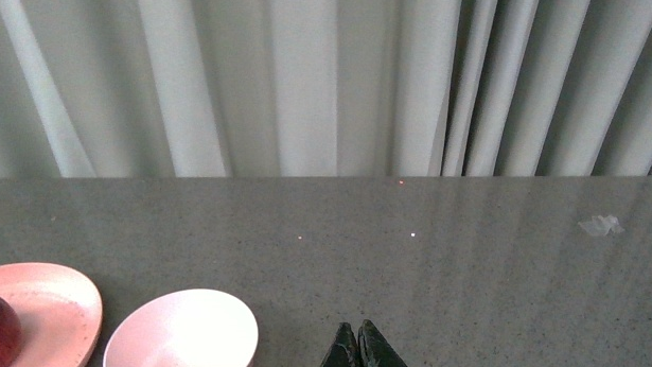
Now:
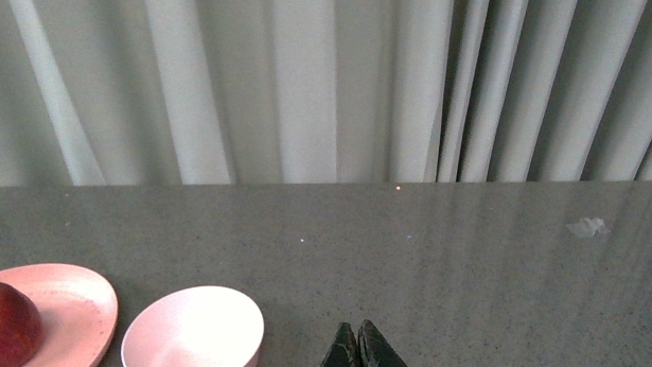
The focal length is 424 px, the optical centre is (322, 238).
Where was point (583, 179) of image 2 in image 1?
[595, 174]
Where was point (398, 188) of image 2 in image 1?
[401, 182]
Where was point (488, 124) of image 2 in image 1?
[496, 116]
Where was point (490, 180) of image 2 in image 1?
[497, 174]
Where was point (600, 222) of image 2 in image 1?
[614, 220]
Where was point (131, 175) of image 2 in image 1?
[122, 167]
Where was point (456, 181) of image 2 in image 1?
[462, 175]
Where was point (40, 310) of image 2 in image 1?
[20, 313]
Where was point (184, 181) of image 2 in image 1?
[178, 174]
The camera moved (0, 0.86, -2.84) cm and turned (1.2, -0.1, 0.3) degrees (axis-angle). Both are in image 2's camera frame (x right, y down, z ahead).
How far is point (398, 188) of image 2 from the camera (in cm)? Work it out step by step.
Same point in image 1: (401, 182)
Lens distortion: small
With the camera's turn undone = (401, 182) rotated by (-1.2, 0.1, -0.3) degrees = (401, 191)
Shift in x = 401 - 398 = 3 px, too small to triangulate
Depth by eye ≈ 70.1 cm
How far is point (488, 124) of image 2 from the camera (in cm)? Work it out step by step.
Same point in image 1: (496, 116)
Lens distortion: small
With the camera's turn undone = (496, 116) rotated by (-1.2, 0.1, -0.3) degrees = (495, 125)
Shift in x = 495 - 488 = 7 px, too small to triangulate
Depth by eye ≈ 63.6 cm
